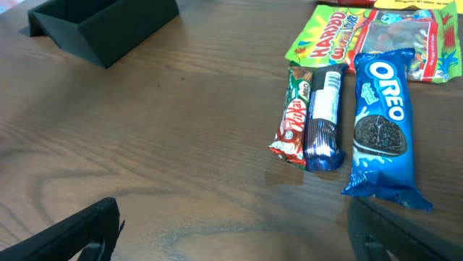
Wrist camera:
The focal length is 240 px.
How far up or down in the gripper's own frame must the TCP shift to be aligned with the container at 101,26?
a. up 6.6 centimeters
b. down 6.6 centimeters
a
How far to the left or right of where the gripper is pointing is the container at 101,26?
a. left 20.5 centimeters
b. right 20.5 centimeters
a
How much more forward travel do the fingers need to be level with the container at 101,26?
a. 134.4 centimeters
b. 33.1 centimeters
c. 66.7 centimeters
b
